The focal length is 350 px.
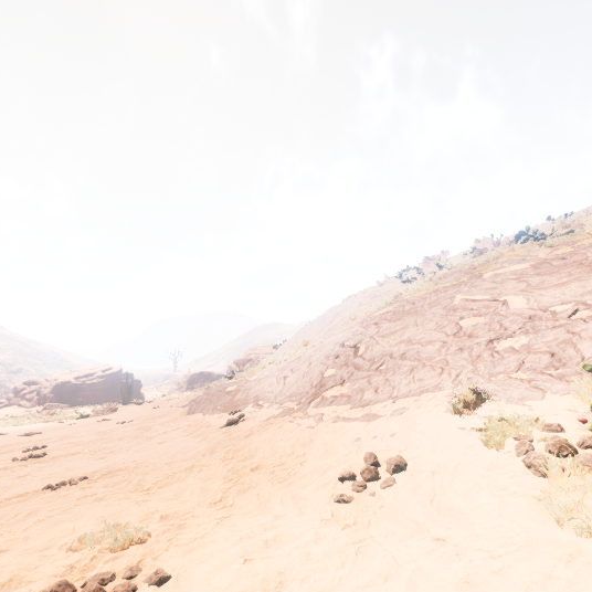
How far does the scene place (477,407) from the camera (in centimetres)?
445

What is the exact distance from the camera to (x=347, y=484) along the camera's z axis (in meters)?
3.48

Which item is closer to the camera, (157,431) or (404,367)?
(404,367)

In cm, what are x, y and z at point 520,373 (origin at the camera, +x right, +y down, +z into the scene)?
(292, 104, 474)

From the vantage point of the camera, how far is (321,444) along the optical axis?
4.84 meters

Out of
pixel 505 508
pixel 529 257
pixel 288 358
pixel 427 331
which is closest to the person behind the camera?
pixel 505 508

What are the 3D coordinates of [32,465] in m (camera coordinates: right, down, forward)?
(-5.24, 3.39, 6.51)

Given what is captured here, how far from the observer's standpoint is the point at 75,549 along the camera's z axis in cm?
277

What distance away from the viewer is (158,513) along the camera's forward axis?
3512 millimetres

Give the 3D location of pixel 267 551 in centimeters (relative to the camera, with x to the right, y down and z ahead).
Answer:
(-22, 196, 256)

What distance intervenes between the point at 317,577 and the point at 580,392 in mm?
3346

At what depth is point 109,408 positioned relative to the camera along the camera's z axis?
18655 mm

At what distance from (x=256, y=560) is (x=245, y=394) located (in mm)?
9296

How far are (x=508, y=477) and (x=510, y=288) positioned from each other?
16.8 feet

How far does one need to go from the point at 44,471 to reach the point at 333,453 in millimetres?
5464

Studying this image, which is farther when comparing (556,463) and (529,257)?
(529,257)

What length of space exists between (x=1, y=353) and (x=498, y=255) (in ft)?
302

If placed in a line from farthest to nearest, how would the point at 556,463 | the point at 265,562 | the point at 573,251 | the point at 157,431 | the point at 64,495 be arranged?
the point at 157,431
the point at 573,251
the point at 64,495
the point at 556,463
the point at 265,562

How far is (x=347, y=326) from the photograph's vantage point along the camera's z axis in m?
10.9

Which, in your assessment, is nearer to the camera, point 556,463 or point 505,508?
point 505,508

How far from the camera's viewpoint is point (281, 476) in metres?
4.06

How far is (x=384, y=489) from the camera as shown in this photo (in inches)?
126

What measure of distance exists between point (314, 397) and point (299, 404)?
1.14 feet
